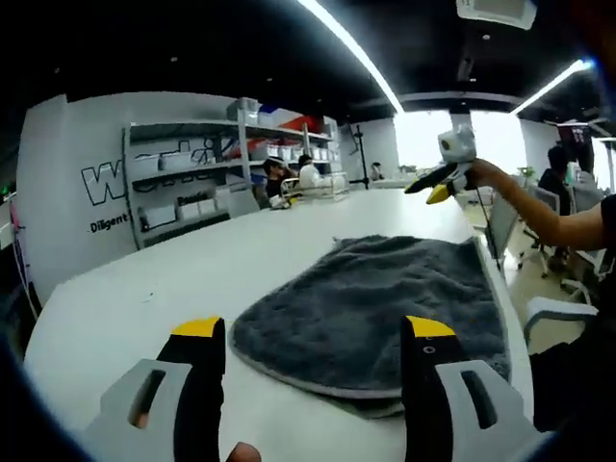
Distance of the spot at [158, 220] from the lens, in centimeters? I'd estimate 179.4 centimeters.
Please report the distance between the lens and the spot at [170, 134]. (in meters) Somewhere near 1.907 meters.
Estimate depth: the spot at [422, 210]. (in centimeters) Its depth is about 77.2 centimeters.
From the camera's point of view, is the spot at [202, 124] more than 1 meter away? Yes.
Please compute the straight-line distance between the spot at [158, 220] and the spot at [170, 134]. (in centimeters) 112.1 centimeters or so.
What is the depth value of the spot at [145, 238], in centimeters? The spot at [145, 238] sits about 151.7 centimeters away.
